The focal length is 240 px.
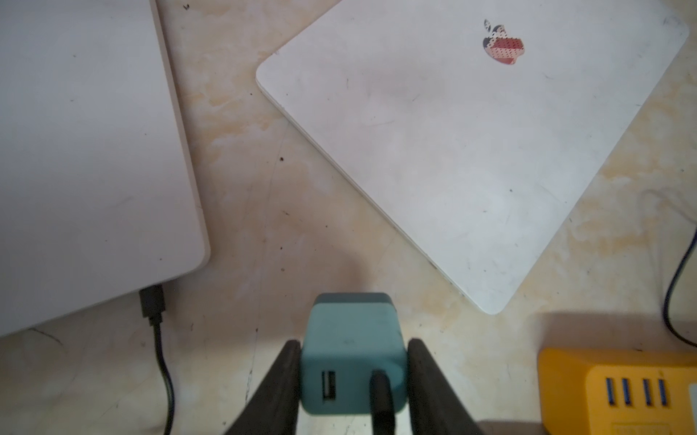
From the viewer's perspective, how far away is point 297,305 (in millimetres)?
149

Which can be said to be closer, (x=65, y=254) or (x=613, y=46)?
(x=65, y=254)

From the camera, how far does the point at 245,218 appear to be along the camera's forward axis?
6.12 inches

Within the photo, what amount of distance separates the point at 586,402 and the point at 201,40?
0.314m

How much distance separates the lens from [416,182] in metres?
0.158

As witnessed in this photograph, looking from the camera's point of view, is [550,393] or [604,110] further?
[604,110]

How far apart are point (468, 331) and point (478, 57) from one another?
7.16 inches

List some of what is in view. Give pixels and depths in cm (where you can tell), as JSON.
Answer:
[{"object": "black cable plug", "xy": [153, 305]}, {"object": "teal charger block", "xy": [352, 331], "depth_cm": 9.5}]

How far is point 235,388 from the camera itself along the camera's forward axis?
13.8 cm

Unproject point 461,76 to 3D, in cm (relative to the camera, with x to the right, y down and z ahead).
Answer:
(8.0, -9.3, 17.7)

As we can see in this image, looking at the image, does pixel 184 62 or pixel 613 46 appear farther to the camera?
pixel 613 46

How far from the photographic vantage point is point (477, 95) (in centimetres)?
17.5

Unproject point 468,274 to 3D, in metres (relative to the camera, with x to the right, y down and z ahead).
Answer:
(0.072, 0.035, 0.150)

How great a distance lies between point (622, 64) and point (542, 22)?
71mm

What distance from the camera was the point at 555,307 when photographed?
16.6cm

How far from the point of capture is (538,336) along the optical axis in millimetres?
161

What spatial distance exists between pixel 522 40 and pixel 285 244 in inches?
8.99

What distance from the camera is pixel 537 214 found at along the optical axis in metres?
0.162
